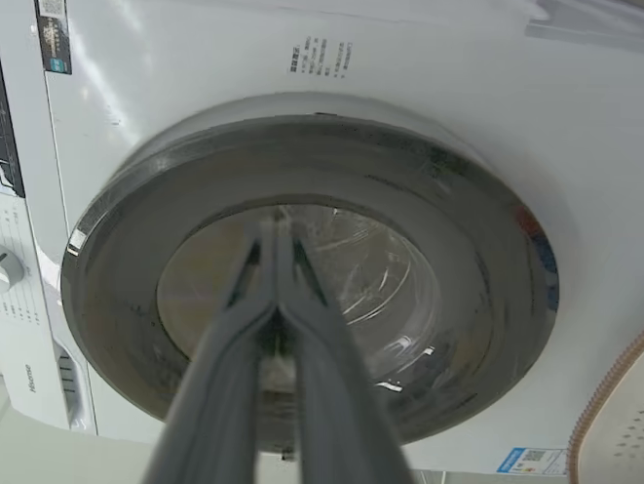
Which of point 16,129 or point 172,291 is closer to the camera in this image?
point 16,129

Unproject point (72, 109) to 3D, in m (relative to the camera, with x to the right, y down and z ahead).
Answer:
(-0.215, -0.113, 0.388)

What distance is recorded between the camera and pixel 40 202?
44.4 centimetres

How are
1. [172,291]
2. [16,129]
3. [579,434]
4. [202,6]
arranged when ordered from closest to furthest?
[202,6], [16,129], [172,291], [579,434]

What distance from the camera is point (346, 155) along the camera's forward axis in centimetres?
36.1

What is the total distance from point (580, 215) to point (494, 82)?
0.558ft

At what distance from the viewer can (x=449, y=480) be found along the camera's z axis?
126.4 cm

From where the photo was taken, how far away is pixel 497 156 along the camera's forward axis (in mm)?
437

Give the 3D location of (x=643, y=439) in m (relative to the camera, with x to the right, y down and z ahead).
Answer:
(0.355, 0.218, 0.577)

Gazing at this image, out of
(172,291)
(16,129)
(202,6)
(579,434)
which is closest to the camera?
(202,6)

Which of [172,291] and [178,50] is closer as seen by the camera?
[178,50]

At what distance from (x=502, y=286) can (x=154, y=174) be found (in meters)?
0.320

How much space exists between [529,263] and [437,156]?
142 mm

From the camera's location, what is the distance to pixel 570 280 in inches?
20.92

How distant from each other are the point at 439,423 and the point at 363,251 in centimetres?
23.6

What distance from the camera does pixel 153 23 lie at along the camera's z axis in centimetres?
34.9

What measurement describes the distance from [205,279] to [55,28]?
0.276 m

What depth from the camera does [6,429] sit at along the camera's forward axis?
1.441 metres

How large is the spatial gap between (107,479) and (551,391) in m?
1.236

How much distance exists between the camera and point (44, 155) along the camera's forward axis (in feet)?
1.357

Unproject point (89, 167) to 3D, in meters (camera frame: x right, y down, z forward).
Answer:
(-0.215, -0.068, 0.421)

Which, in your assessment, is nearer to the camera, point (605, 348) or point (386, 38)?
point (386, 38)

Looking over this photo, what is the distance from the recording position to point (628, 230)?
1.635ft
